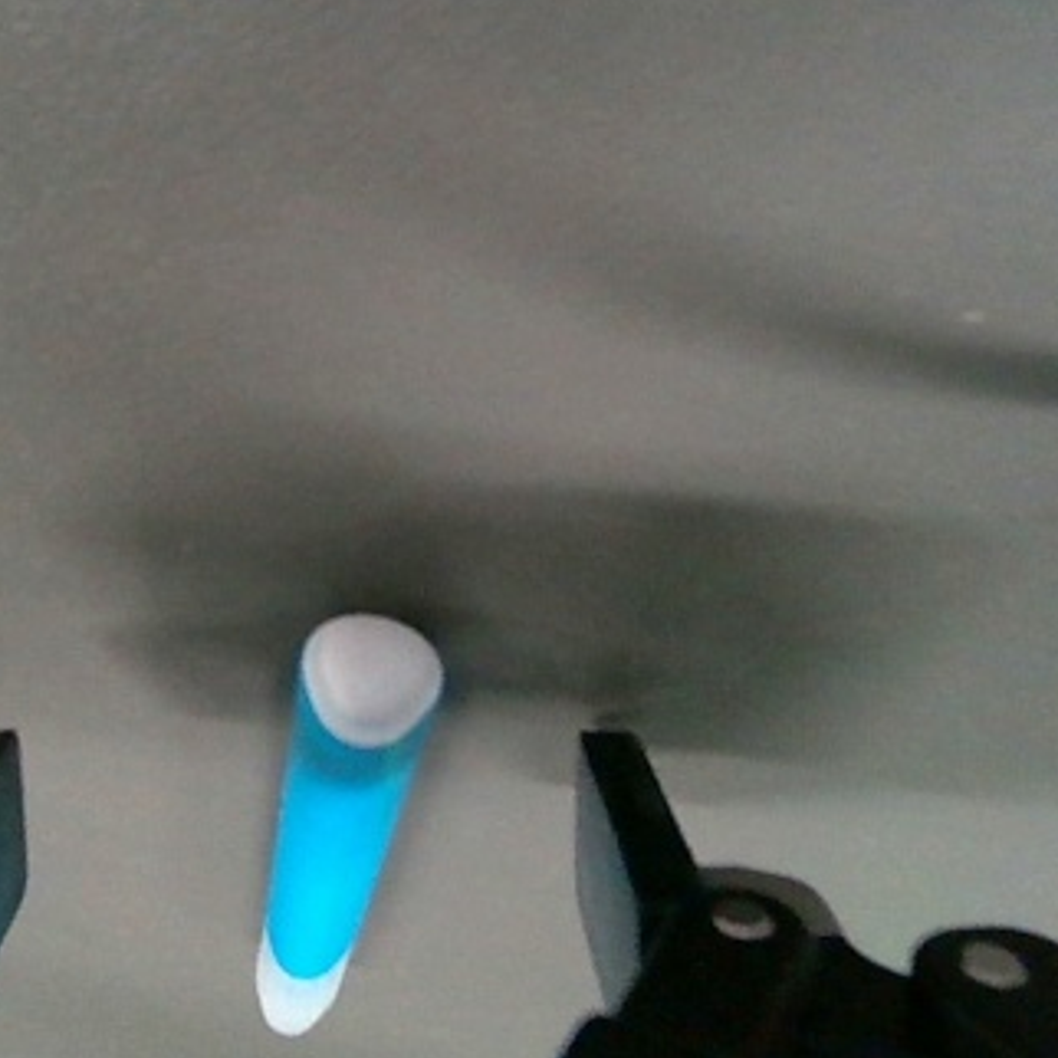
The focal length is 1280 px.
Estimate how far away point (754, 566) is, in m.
0.122
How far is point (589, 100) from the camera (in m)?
0.087
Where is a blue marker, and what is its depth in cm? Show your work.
Location: (340, 846)
Opposite edges: (277, 811), (395, 840)
Size in the image = √((395 − 277)² + (840 − 811)²) = 122 px
Real size ≈ 1.5 cm
Depth = focal length × real size / size in the image = 1280 × 1.5 / 122 = 15.7 cm
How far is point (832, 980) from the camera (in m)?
0.108
